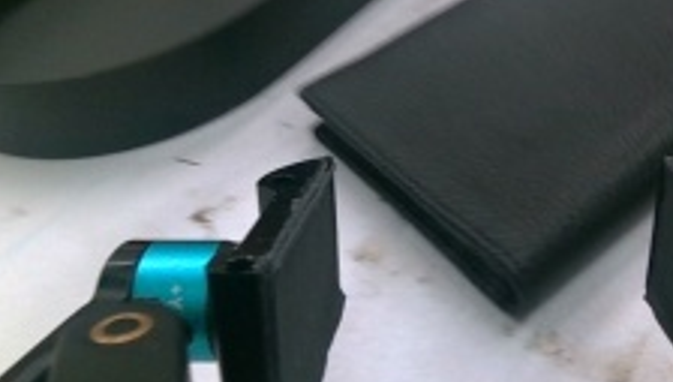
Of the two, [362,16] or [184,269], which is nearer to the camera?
[184,269]

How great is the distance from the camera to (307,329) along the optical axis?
0.09 meters

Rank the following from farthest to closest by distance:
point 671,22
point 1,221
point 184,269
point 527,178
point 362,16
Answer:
point 362,16 → point 1,221 → point 671,22 → point 527,178 → point 184,269

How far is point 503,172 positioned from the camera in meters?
0.16

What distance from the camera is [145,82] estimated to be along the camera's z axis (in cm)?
20.3

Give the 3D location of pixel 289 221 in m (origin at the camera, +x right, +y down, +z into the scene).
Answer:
(-0.006, 0.004, 0.086)

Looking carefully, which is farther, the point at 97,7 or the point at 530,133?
the point at 97,7

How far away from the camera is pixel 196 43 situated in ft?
0.66

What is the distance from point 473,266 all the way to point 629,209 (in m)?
0.04

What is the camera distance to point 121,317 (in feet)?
0.24

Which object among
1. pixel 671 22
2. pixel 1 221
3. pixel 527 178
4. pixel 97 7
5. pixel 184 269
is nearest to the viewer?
pixel 184 269

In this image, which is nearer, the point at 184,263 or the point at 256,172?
the point at 184,263

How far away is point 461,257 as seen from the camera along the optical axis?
6.29 inches

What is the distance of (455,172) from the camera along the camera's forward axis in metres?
0.16

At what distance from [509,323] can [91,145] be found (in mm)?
140

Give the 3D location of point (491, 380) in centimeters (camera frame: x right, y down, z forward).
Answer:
(3.5, 4.3, 14.3)

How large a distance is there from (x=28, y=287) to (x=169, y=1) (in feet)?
0.45

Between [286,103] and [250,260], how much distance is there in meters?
0.15

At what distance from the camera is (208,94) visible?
8.48 inches

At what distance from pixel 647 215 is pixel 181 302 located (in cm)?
13.0

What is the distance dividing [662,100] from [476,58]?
0.181 feet

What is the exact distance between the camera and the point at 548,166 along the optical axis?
0.521 feet

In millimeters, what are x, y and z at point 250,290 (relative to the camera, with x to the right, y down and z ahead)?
(-9, 11, 75)
